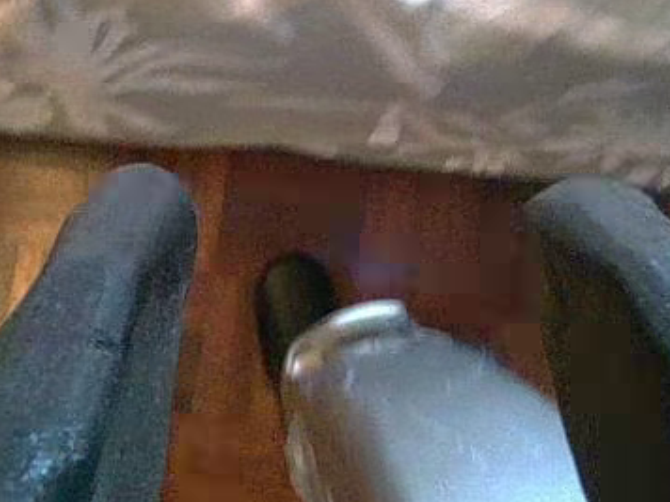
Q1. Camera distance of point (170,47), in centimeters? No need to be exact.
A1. Roughly 31 cm.

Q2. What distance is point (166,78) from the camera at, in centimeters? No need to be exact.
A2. Roughly 34 cm.

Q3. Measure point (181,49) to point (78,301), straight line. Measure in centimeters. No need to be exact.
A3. Roughly 26 cm.

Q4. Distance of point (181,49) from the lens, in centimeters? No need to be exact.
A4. Roughly 31 cm.

